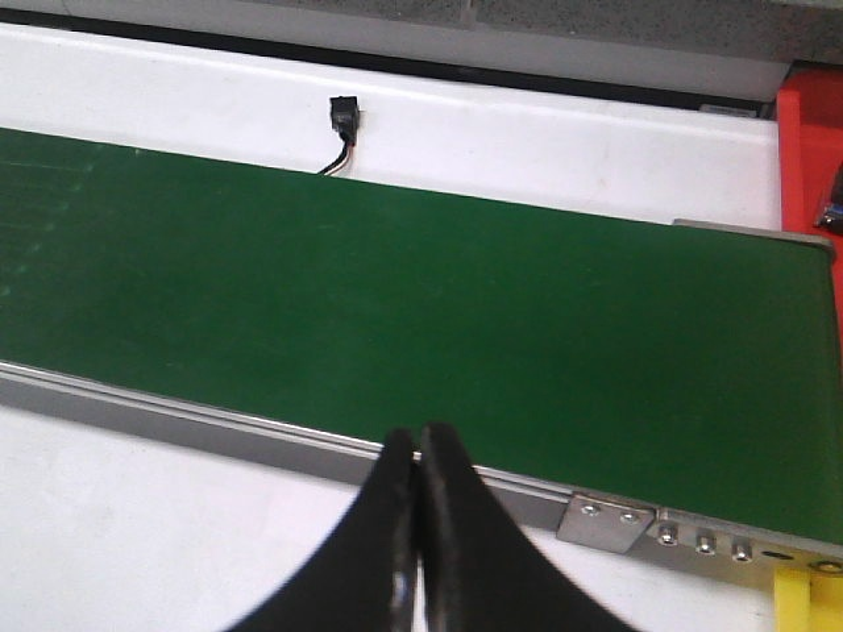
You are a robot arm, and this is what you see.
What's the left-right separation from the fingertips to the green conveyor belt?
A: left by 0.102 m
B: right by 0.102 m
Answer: B
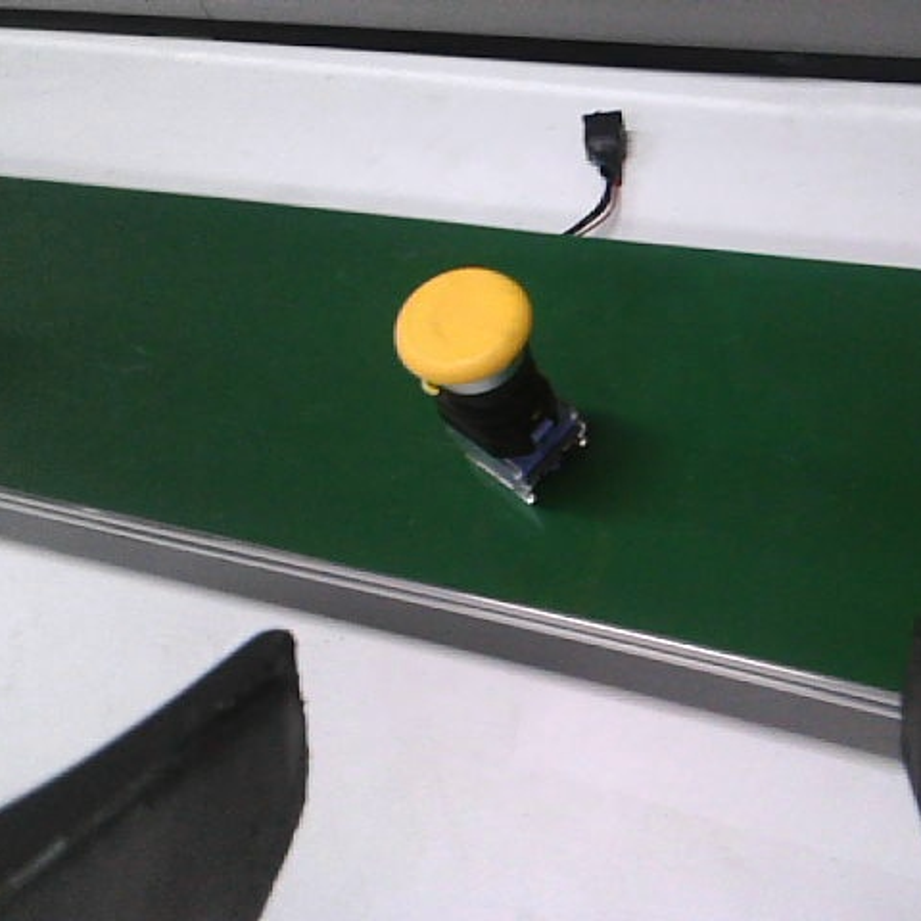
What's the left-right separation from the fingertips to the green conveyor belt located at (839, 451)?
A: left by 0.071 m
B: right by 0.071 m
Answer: B
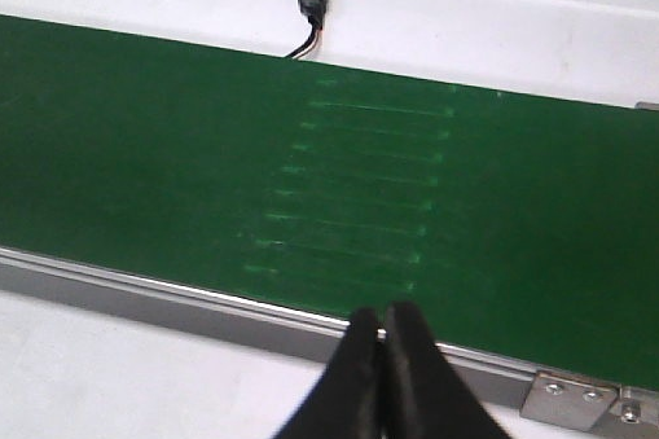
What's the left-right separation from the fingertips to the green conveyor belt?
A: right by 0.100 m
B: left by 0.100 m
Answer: A
